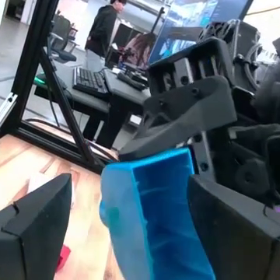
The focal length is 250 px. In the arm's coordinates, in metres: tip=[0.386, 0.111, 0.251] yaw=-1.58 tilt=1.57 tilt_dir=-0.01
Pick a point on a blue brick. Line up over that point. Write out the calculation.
Blue brick: pixel (149, 210)
Where the gripper would land: (129, 186)
Error right in the picture ≈ 0.021 m
Error up in the picture ≈ 0.018 m (as if seen from straight overhead; perspective puts the point's pixel below the landing spot)
Picture right, in the arm's axes = (cos(yaw), sin(yaw)) = (cos(-1.58), sin(-1.58)) = (-0.009, -1.000)
Picture up, in the arm's axes = (-sin(yaw), cos(yaw)) = (1.000, -0.009)
Move = error right × picture right + error up × picture up = 0.021 × (-0.009, -1.000) + 0.018 × (1.000, -0.009) = (0.018, -0.021) m
Target = tip + move = (0.386, 0.111) + (0.018, -0.021) = (0.404, 0.090) m
Distance to move = √(0.018² + (-0.021)²) = 0.028 m
Lined up already (within 0.02 m)? 0.028 ≥ 0.02, so no
